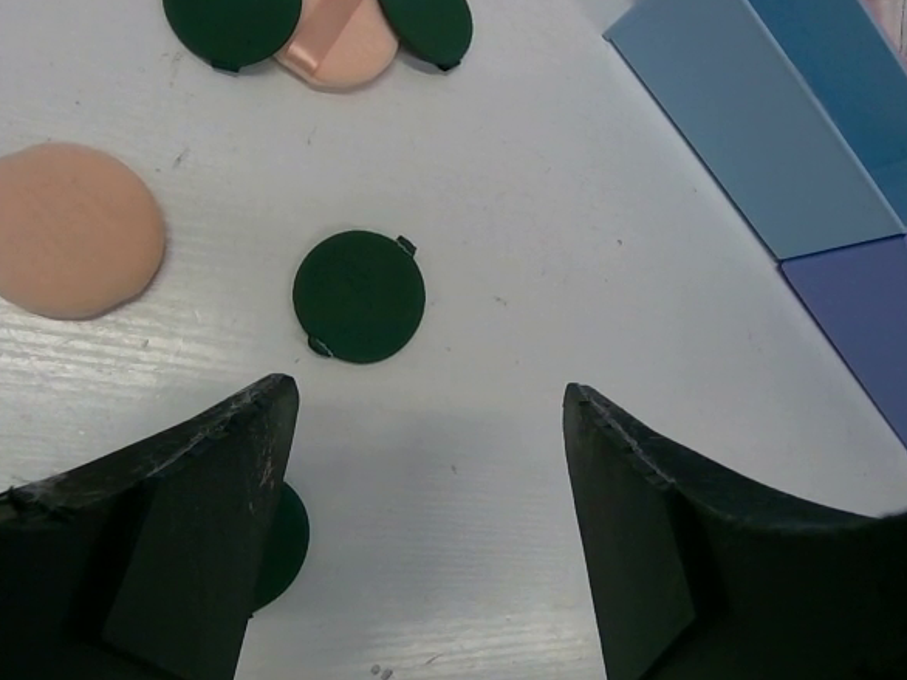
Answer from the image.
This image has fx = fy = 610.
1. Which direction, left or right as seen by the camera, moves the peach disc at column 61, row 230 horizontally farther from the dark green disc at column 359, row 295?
Left.
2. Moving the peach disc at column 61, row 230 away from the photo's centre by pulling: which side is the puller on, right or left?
Left.
